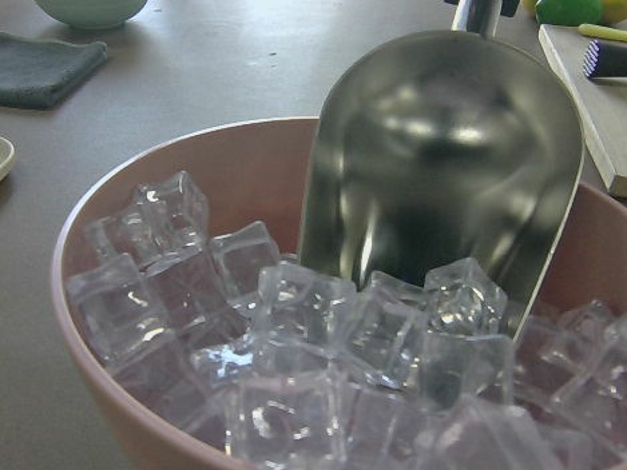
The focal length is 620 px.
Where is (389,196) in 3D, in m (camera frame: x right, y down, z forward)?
(0.028, -0.014, 0.230)

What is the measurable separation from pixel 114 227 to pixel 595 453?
0.534ft

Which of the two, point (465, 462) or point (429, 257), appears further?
point (429, 257)

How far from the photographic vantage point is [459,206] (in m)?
0.224

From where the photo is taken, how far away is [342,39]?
2.138 ft

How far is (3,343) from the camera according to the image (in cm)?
28.9

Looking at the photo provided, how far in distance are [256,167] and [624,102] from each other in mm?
367

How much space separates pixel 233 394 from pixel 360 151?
110mm

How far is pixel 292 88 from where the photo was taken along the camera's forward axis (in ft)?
1.770

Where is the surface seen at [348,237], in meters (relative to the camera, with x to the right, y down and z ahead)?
(0.013, 0.001, 0.234)

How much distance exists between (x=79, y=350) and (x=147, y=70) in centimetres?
46.1

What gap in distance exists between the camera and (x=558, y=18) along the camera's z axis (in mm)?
664

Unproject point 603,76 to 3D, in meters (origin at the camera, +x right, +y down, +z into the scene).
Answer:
(0.250, -0.137, 0.535)

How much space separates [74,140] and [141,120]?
0.178 feet

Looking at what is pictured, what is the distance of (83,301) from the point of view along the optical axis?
178 mm

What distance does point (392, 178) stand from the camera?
0.756ft

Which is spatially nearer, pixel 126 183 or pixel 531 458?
pixel 531 458

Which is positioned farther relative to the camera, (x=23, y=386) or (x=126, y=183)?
(x=23, y=386)

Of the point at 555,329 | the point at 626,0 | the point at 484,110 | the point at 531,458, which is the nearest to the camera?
the point at 531,458

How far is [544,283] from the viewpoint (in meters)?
0.255

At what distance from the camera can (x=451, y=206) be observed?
0.737 ft

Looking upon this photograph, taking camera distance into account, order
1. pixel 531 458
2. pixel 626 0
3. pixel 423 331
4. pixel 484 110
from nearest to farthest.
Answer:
pixel 531 458, pixel 423 331, pixel 484 110, pixel 626 0
